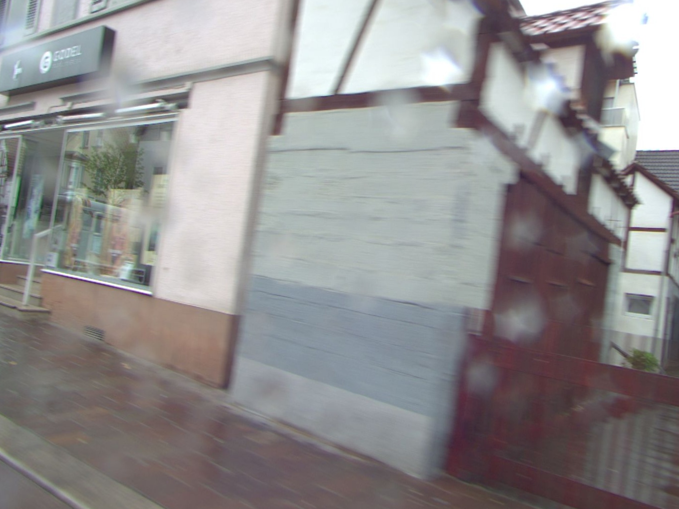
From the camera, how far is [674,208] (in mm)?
13114

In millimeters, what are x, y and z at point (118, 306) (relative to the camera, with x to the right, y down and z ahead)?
(-2841, 661, 6678)

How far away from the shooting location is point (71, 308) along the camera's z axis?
24.3ft

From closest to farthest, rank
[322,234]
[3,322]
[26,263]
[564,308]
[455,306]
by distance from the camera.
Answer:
[455,306] → [322,234] → [564,308] → [3,322] → [26,263]

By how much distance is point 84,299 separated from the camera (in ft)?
23.7

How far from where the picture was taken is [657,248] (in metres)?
13.3

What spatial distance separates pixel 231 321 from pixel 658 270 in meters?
12.8

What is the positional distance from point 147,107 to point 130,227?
1.86m

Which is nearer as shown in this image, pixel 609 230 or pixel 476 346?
pixel 476 346

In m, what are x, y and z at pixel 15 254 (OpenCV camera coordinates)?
(-6.65, 0.01, 10.85)

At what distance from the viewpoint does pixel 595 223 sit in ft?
22.7

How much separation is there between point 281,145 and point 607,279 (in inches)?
249

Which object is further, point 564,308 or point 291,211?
point 564,308

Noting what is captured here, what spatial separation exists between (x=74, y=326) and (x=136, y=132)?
2.77 meters

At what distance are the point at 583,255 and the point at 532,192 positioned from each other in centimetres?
241

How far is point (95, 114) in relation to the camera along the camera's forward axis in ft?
25.4

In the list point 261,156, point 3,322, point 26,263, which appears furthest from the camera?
point 26,263

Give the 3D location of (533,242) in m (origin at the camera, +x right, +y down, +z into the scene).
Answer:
(2.10, -0.13, 5.15)

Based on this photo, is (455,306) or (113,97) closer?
(455,306)

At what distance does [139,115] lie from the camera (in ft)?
23.5

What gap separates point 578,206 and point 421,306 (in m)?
3.57

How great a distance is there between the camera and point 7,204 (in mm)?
10675

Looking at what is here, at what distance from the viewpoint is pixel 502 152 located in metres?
4.26
